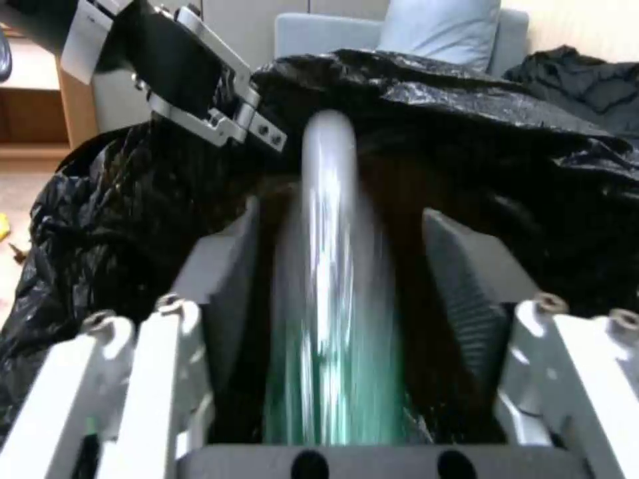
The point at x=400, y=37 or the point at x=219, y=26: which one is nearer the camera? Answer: The point at x=400, y=37.
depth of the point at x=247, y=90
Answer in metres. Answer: 0.20 metres.
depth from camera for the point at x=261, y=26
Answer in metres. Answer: 1.61 metres.
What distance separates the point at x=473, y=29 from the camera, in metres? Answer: 1.02 metres.
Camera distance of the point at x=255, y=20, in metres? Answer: 1.60 metres.
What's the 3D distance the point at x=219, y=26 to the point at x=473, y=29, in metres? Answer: 1.18 metres.
